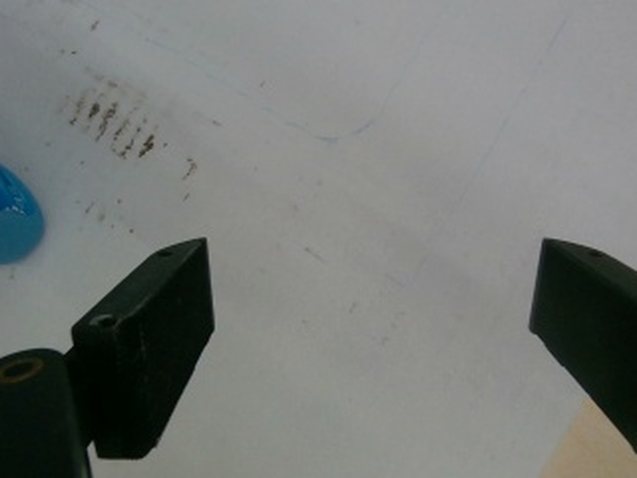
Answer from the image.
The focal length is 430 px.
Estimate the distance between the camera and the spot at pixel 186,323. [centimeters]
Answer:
around 8.7 cm
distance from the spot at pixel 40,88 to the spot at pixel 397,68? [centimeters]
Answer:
around 23.8 cm
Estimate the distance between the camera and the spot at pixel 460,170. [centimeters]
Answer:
around 26.6 cm
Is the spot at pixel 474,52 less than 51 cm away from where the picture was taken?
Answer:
yes
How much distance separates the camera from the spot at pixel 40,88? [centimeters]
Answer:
around 29.4 cm
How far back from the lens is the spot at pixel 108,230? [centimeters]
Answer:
around 27.9 cm
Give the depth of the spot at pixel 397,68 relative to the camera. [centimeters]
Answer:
around 27.6 cm
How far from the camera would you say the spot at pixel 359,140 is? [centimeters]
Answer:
around 27.3 cm
